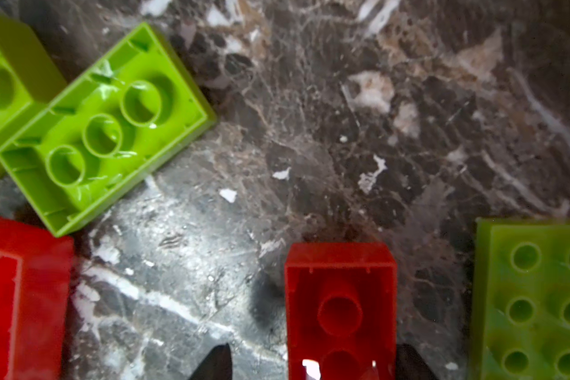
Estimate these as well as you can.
Estimate the distance between the camera and the red lego located at x=341, y=278. Measure in millimetres. Leave out the unit. 87
distance left right from fingers to the red lego located at x=341, y=278? Measure in millimetres. Leave out the unit. Positive means right. +10
How far vertically does the red lego located at x=341, y=278 sit from the gripper's forward line, in the gripper's own frame? Measure in millimetres. Leave out the unit. Use signs: + is down. -27
